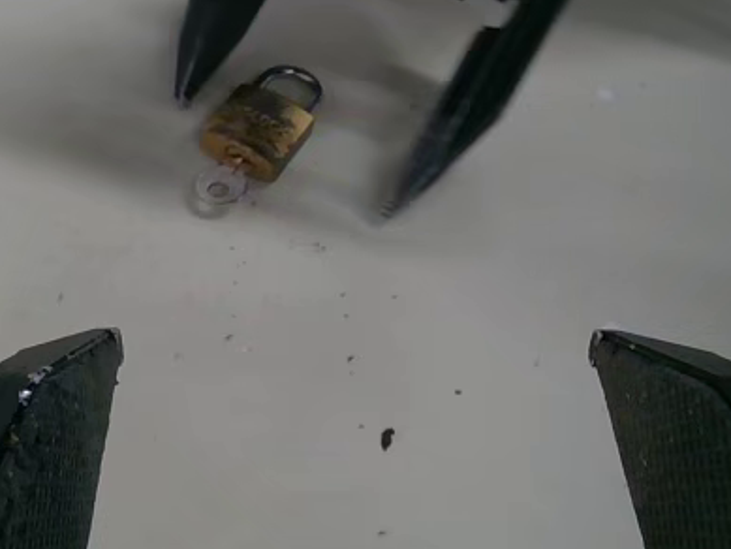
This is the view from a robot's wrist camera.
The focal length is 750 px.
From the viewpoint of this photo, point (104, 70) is 19.5 centimetres away.
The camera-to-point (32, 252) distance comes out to 15.8 centimetres.
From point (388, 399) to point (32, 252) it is 8.4 centimetres.
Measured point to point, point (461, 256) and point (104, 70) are 10.7 centimetres apart.
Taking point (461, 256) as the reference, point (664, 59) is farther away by 7.2 centimetres.
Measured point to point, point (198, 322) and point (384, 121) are 8.4 centimetres apart.
